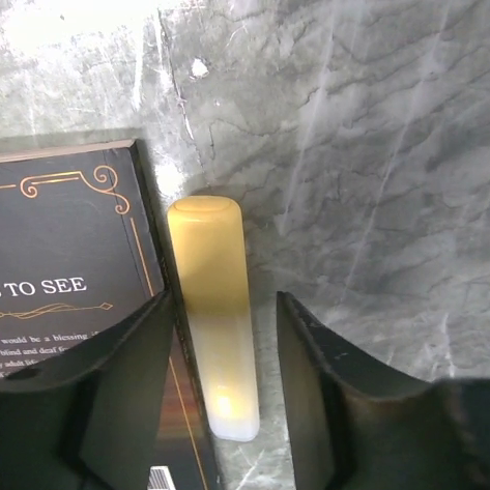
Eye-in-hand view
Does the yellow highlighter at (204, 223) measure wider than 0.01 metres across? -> Yes.
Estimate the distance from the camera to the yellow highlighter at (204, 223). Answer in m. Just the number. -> 0.126
